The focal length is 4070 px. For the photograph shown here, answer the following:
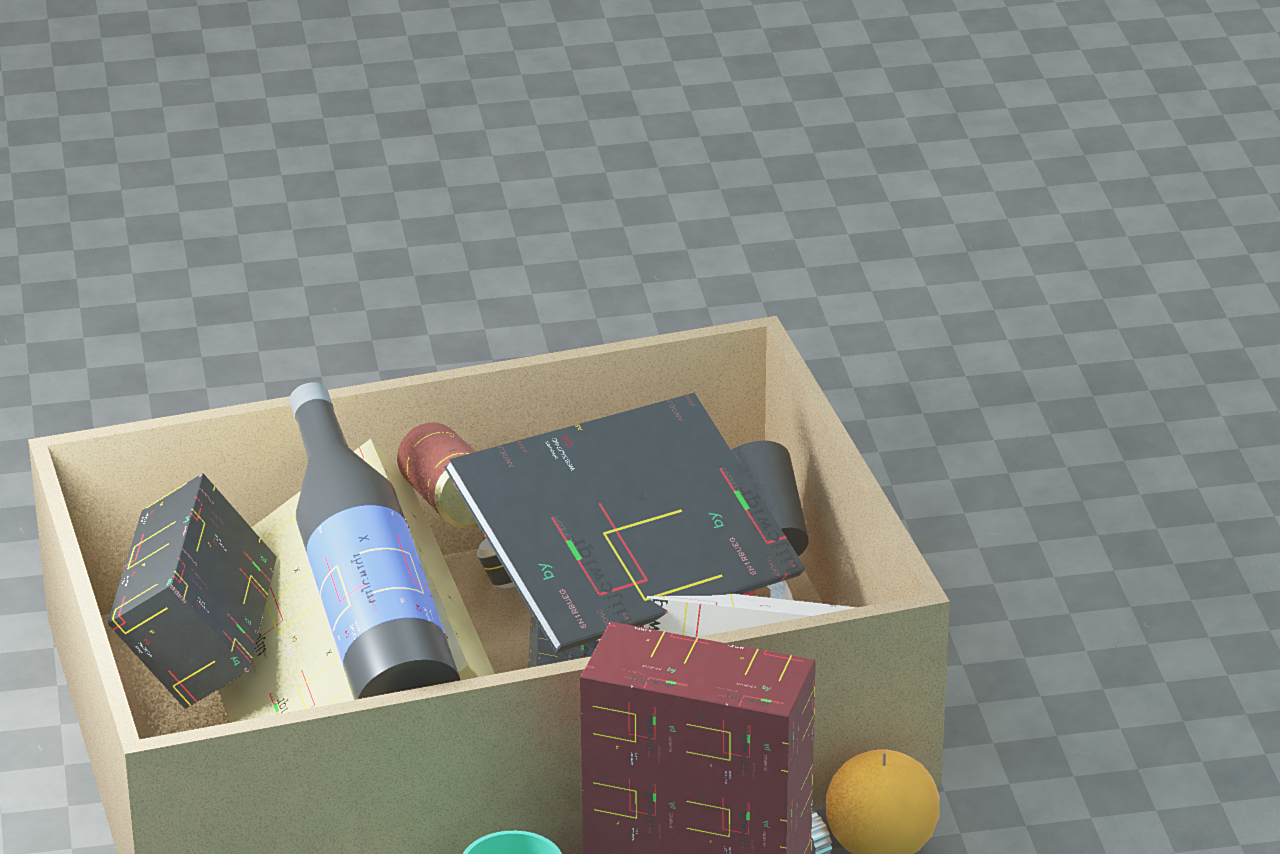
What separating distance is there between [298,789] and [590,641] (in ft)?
0.806

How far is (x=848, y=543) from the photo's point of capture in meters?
3.108

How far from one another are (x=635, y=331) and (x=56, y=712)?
69.2cm

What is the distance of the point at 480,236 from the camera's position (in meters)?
3.673

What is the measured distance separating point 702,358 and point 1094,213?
2.004 ft

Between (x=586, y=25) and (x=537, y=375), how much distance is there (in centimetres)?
88.4

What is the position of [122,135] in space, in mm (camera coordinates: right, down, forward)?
(-487, -274, 3828)

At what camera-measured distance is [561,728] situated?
113.59 inches

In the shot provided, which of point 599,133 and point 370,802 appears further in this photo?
point 599,133

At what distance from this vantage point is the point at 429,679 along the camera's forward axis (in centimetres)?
285.9

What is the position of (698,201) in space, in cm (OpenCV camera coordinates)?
(5.4, -20.6, 372.2)

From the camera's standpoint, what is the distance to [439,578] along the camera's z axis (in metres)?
3.015

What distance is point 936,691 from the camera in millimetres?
2968

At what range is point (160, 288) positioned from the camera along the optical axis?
3603 mm

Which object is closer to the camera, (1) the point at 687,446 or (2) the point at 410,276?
(1) the point at 687,446

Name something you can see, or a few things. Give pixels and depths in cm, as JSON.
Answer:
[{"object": "box", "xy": [193, 591], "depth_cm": 295.6}, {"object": "book", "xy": [622, 518], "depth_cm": 301.6}]

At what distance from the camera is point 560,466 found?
301.8 cm
